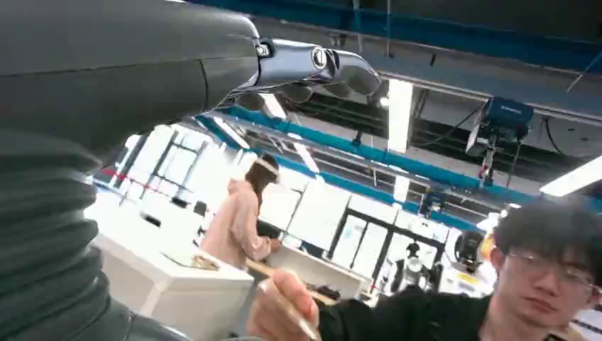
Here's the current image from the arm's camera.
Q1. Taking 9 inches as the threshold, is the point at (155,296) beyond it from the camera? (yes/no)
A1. yes

